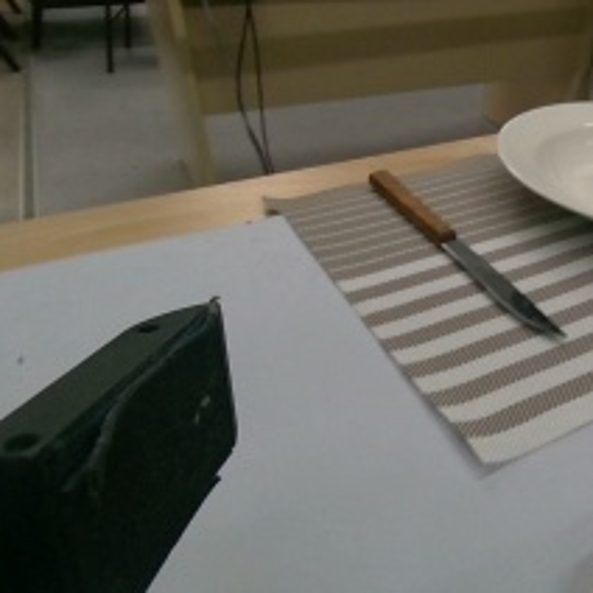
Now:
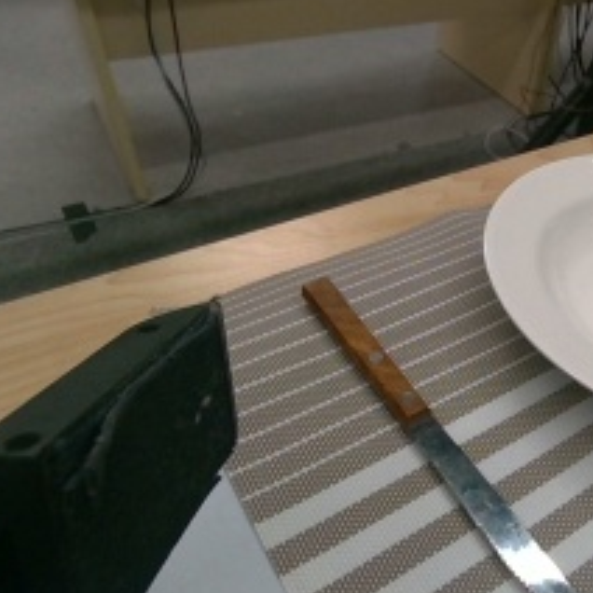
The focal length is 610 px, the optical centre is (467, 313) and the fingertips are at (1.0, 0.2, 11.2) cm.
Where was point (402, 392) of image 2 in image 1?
[438, 223]
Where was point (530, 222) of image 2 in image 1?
[532, 136]
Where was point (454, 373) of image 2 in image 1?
[477, 222]
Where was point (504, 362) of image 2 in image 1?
[516, 218]
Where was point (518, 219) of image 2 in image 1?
[523, 135]
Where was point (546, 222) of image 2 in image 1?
[545, 139]
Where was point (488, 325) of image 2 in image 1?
[505, 200]
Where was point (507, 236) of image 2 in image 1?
[515, 143]
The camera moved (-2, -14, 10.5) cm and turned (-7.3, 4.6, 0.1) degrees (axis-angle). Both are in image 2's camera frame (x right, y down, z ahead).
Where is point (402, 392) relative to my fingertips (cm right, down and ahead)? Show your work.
Match in image 1: (438, 223)
Lens distortion: small
Corrected for the turn = (438, 223) rotated by (7.3, -4.6, -0.1) degrees = (387, 141)
Parallax in y = 141 - 392 = -251 px
Pixels from centre = 141 - 313 = -172 px
Depth = (focal length × move down - pixels from centre × move ahead) / parallax = (610 × (-14) - (-172) × 10.5) / (-251) = (-8540 - (-1806)) / (-251) = -6734 / (-251) = 26.8 cm
Right of the camera = (x - centre x) × depth / focal length = (402 - 467) × 26.8 / 610 = -2.9 cm
Down from the camera = (y - centre y) × depth / focal length = (392 - 313) × 26.8 / 610 = 3.5 cm
Offset = (right, down, depth) - fingertips = (-2.9, 3.5, 26.8) - (1.0, 0.2, 11.2) = (-3.9, 3.3, 15.6) cm
Between the fingers? no
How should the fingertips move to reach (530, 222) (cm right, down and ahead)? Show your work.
Match in image 1: (532, 136)
Lens distortion: small
Corrected for the turn = (532, 136) rotated by (7.3, -4.6, -0.1) degrees = (484, 49)
Parallax in y = 49 - 222 = -173 px
Pixels from centre = 49 - 313 = -264 px
Depth = (focal length × move down - pixels from centre × move ahead) / parallax = (610 × (-14) - (-264) × 10.5) / (-173) = (-8540 - (-2772)) / (-173) = -5768 / (-173) = 33.3 cm
Right of the camera = (x - centre x) × depth / focal length = (530 - 467) × 33.3 / 610 = 3.4 cm
Down from the camera = (y - centre y) × depth / focal length = (222 - 313) × 33.3 / 610 = -5.0 cm
Offset = (right, down, depth) - fingertips = (3.4, -5.0, 33.3) - (1.0, 0.2, 11.2) = (2.4, -5.2, 22.1) cm
Between the fingers? no
